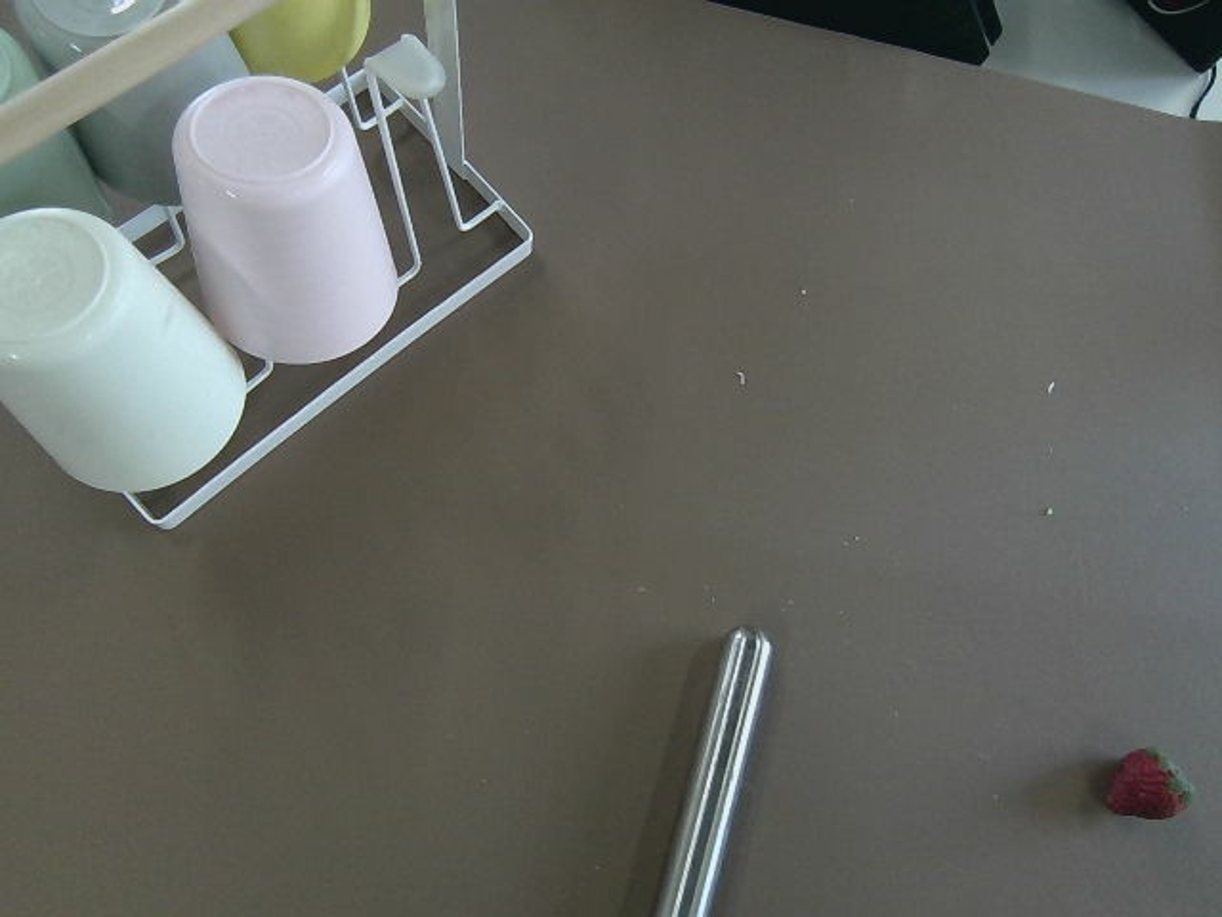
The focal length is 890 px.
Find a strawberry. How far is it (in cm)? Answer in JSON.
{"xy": [1152, 788], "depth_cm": 41.3}
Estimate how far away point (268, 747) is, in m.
0.387
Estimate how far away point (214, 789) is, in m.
0.379
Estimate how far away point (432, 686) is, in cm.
40.3
